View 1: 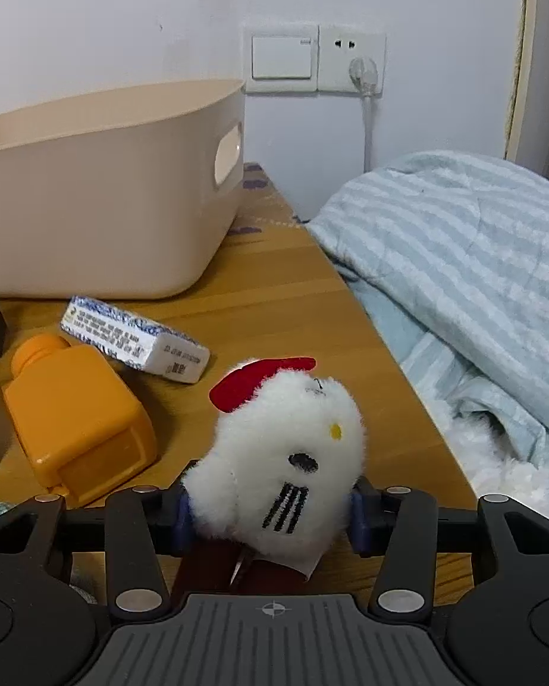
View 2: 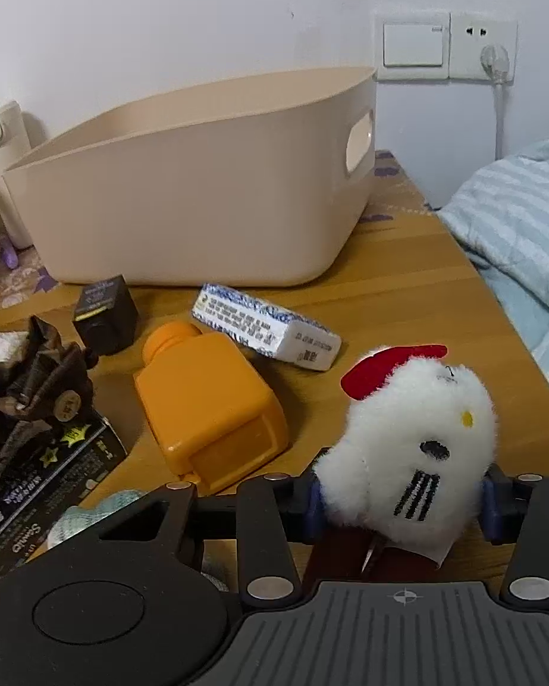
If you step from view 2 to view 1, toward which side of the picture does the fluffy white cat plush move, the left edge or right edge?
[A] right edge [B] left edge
B

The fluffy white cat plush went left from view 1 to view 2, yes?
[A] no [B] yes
A

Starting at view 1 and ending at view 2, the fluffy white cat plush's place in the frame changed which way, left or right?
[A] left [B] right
B

